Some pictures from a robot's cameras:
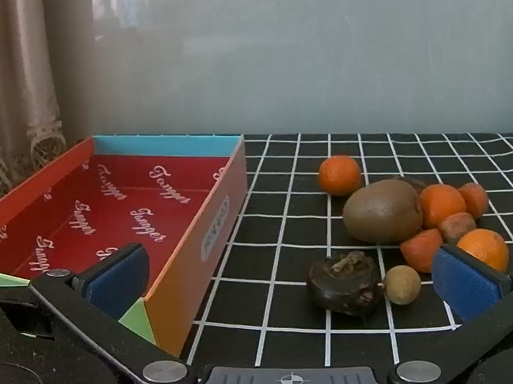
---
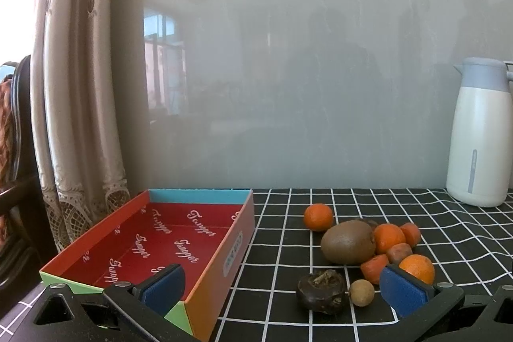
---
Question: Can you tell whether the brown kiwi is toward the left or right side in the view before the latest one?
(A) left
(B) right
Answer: B

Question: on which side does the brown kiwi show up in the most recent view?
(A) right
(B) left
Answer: A

